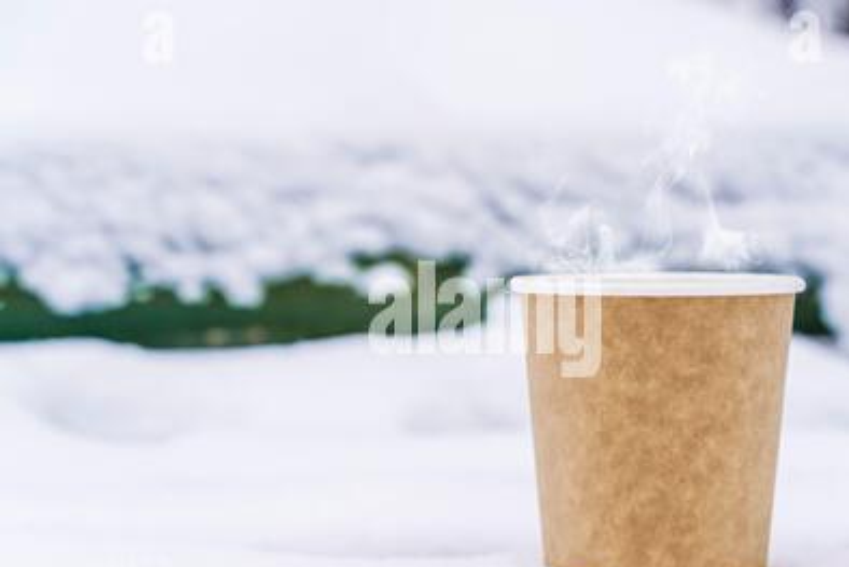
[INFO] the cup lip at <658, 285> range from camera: 45.7 centimeters.
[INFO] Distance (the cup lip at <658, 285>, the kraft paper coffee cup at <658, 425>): 4.0 centimeters.
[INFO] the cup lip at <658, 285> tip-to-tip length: 8.4 centimeters.
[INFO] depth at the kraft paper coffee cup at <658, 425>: 46.3 centimeters.
